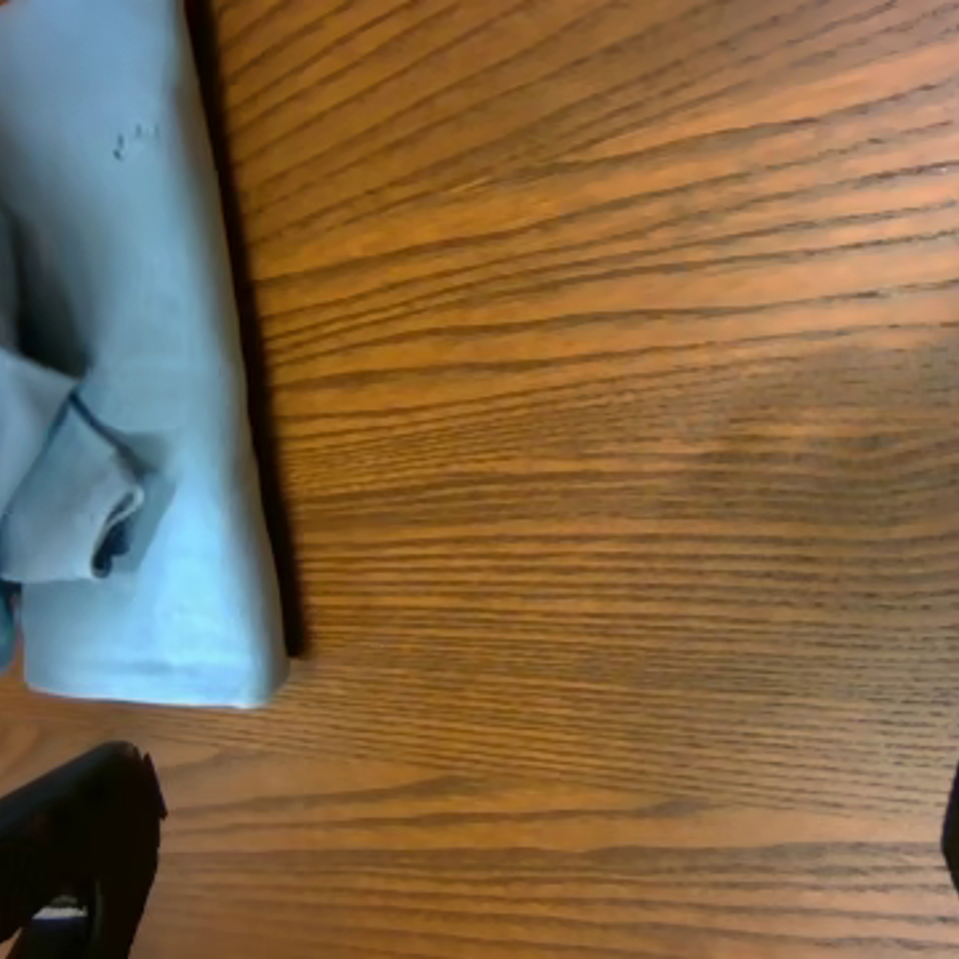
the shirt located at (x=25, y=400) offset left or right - Left by 14.7 centimeters
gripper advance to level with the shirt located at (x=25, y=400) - 15.3 centimeters
